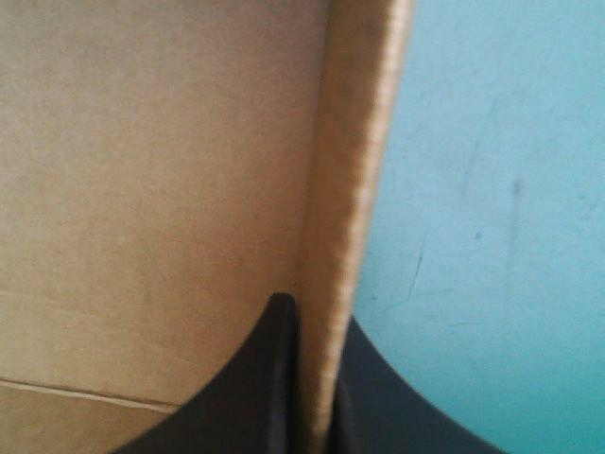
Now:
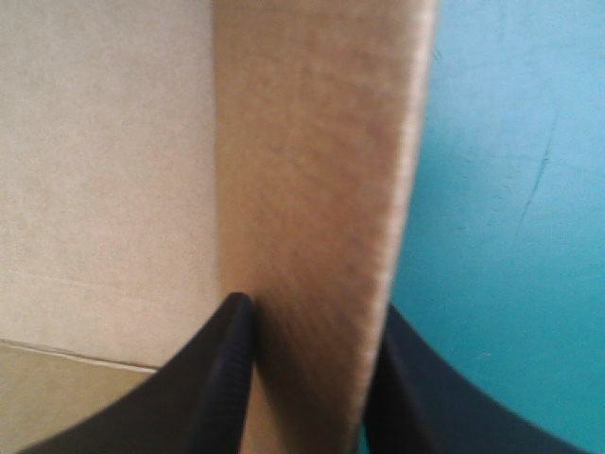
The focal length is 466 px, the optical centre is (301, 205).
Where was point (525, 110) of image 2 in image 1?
[409, 228]
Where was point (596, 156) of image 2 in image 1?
[448, 257]
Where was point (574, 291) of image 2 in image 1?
[443, 342]
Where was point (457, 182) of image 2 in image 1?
[373, 267]
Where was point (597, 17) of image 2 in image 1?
[443, 183]
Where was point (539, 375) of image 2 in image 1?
hidden
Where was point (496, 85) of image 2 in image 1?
[393, 213]
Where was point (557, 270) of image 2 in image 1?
[432, 327]
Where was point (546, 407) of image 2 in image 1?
hidden
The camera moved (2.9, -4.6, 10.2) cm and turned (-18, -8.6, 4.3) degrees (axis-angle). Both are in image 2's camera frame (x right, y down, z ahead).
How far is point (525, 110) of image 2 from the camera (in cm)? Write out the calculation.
Same point in image 1: (409, 228)
Lens distortion: small
With the camera's turn undone = (409, 228) rotated by (18, 8.6, -4.3) degrees = (488, 64)
Disparity in y = 64 − 110 = -46 px
Pixels from centre = 64 − 205 = -141 px
Depth = (focal length × move down − pixels from centre × move ahead) / disparity = (466 × (-4.6) − (-141) × 10.2) / (-46) = (-2143.6 − (-1438.2)) / (-46) = -705.4 / (-46) = 15.3 cm
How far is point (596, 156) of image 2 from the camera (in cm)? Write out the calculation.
Same point in image 1: (448, 257)
Lens distortion: small
With the camera's turn undone = (448, 257) rotated by (18, 8.6, -4.3) degrees = (532, 92)
Disparity in x = 532 − 596 = -64 px
Pixels from centre = 532 − 301 = 231 px
Depth = (focal length × move right − pixels from centre × move ahead) / disparity = (466 × 2.9 − 231 × 10.2) / (-64) = (1351.4 − 2356.2) / (-64) = -1004.8 / (-64) = 15.7 cm
